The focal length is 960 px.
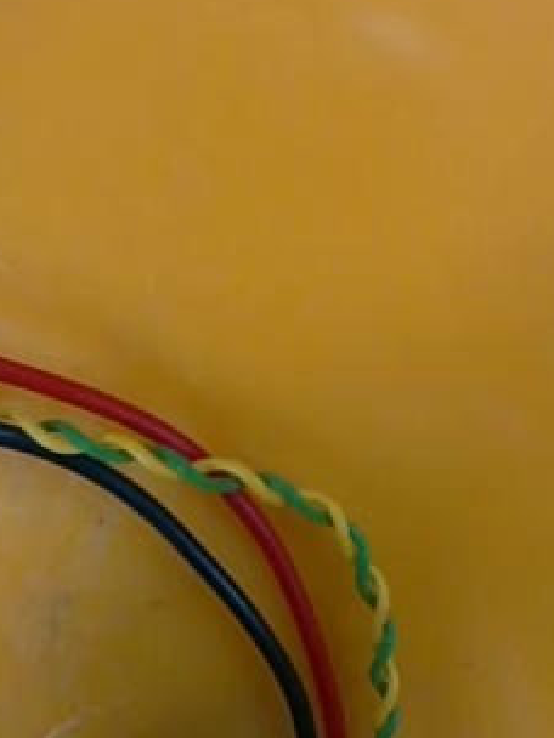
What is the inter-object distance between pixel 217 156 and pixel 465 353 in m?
0.027

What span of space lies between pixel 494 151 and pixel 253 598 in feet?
0.149

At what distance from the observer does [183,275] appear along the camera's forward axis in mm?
82

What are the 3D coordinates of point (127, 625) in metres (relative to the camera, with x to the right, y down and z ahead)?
(-0.014, 0.025, 0.090)

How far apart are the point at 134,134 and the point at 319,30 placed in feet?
0.056

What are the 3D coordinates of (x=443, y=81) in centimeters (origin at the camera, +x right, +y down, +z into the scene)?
(1.3, -2.3, 7.8)

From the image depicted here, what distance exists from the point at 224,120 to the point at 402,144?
1.5 centimetres

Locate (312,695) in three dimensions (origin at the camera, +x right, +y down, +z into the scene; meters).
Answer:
(0.003, 0.032, 0.092)

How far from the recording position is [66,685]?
0.092 metres

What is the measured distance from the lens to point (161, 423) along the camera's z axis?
0.277 ft

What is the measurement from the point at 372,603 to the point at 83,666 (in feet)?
0.094

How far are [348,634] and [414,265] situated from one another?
3.6 centimetres

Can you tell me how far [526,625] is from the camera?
90mm

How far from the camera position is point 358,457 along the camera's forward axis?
0.086 m

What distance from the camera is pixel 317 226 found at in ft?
0.266

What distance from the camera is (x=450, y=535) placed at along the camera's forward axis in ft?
0.288

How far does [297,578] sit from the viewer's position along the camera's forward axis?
0.289 feet

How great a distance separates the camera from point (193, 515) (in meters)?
0.088
